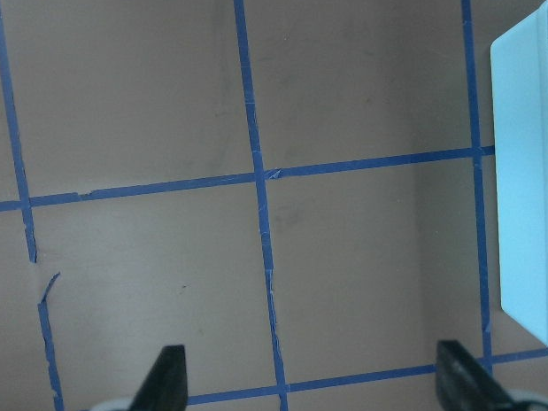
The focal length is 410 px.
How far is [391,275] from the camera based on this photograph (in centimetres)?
45.8

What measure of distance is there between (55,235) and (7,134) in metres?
0.114

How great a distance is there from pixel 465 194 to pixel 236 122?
26.1cm

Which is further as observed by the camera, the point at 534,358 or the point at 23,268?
the point at 534,358

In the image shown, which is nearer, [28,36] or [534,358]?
[28,36]

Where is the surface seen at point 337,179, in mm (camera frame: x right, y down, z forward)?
(69, -28, 444)

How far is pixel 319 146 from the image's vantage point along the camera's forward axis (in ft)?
1.440

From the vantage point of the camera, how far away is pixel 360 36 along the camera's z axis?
42.7 cm

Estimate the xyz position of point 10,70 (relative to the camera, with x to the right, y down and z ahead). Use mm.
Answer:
(-268, -137, 418)

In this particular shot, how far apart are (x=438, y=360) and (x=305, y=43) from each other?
1.184 ft

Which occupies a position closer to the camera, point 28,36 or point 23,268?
point 28,36

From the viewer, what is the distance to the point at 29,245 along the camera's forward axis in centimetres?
43.9

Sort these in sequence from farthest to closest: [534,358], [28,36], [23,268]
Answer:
[534,358] > [23,268] > [28,36]

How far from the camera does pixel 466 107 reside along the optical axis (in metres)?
0.440

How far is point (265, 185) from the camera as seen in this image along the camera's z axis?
44.2 centimetres

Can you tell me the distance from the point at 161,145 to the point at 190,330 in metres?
0.204

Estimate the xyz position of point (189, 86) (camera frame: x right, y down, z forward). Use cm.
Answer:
(-8.7, -12.3, 42.7)

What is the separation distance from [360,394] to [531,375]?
0.668 feet

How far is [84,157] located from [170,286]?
16.4 cm

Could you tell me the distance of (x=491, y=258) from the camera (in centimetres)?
46.0

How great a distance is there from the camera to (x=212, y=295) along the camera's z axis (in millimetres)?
453

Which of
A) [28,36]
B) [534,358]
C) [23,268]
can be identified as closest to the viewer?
[28,36]

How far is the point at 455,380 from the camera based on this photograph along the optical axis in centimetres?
12.8
